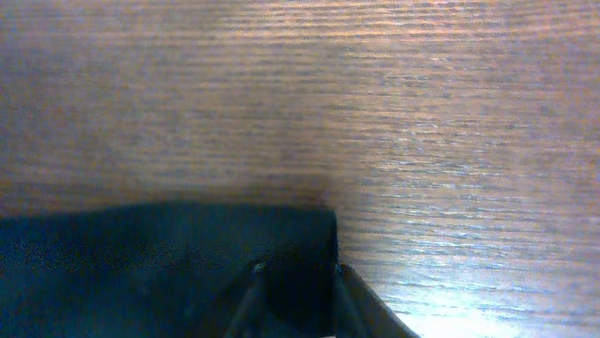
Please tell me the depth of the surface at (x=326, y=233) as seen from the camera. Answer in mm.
102mm
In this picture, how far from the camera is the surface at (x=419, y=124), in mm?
102mm
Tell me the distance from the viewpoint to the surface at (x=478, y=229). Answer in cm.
9.9cm
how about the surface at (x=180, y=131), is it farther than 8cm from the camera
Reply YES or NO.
YES
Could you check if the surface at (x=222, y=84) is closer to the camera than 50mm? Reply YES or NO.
NO
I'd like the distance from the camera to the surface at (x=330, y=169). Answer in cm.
10.4cm
